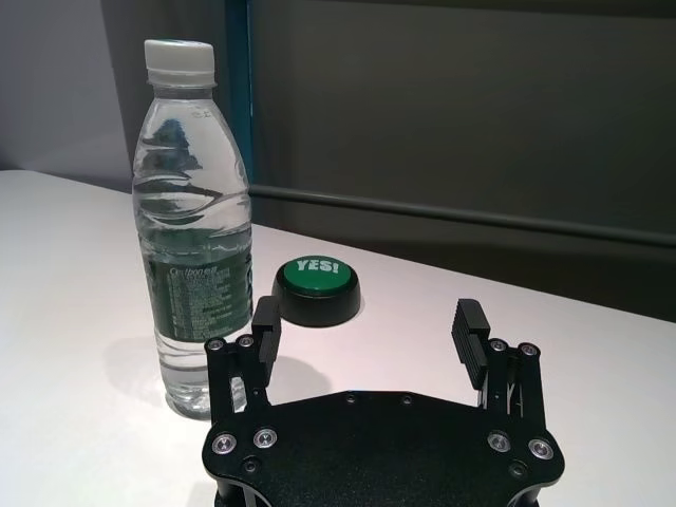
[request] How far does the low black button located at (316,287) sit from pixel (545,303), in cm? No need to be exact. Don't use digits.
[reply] twenty-four centimetres
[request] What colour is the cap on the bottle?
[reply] The bottle's cap is white.
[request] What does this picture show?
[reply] A black robot gripper reaches over a white surface holding a clear plastic water bottle and a round push button with a green top labelled "YES!".
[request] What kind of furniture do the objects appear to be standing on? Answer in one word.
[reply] Table
